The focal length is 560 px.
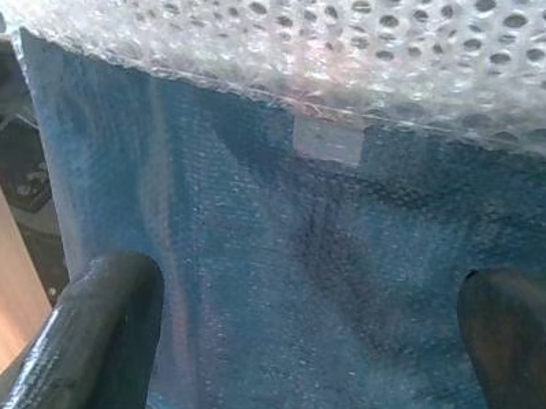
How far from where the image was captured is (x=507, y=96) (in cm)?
13.7

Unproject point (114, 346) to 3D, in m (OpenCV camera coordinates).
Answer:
(-0.020, 0.018, 0.067)

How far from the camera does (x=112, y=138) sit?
22.4 cm

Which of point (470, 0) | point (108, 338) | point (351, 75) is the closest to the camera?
point (108, 338)

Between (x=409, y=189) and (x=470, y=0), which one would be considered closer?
(x=470, y=0)

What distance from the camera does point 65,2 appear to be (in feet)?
0.56

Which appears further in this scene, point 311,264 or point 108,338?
point 311,264

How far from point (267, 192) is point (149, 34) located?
6.5cm

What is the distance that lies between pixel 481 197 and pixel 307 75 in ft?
0.21

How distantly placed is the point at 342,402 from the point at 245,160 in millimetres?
123

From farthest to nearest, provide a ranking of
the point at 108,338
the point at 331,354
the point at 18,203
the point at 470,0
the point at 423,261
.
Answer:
the point at 18,203 → the point at 331,354 → the point at 423,261 → the point at 470,0 → the point at 108,338

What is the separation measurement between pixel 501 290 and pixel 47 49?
7.50 inches

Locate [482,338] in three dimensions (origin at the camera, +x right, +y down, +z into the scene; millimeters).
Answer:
(35, 23, 93)

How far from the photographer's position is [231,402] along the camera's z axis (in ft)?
0.90

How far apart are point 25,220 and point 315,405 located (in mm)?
298

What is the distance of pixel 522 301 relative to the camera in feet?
0.26

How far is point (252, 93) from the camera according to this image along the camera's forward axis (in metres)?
0.17

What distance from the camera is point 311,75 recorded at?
0.15 metres

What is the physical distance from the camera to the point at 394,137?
0.16 m

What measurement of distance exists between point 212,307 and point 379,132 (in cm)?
11.9

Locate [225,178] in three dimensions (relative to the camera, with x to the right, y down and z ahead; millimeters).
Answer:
(-17, -9, 202)

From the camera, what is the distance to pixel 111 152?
22.8 cm

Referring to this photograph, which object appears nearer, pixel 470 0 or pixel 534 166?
pixel 470 0
